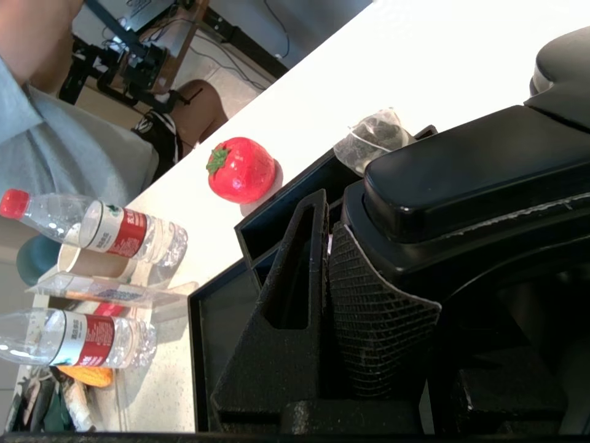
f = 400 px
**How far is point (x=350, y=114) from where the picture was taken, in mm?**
422 millimetres

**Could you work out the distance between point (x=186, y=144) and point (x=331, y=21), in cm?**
93.4 centimetres

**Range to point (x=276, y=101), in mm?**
518 millimetres

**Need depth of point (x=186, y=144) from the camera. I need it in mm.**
1333 millimetres

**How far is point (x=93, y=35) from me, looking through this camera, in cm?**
148.8 centimetres

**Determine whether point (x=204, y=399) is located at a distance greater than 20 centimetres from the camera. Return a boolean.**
true

